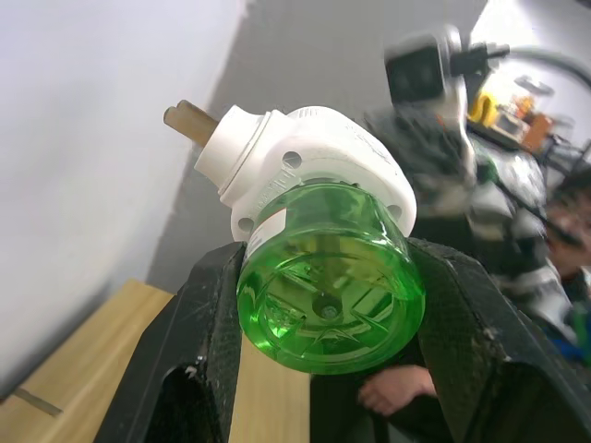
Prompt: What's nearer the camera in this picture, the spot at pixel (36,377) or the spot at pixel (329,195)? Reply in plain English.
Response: Closer: the spot at pixel (329,195)

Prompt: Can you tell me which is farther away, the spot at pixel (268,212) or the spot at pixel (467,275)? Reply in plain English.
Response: The spot at pixel (268,212) is further away.

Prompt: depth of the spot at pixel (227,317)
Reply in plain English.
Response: Looks like 7.4 cm.

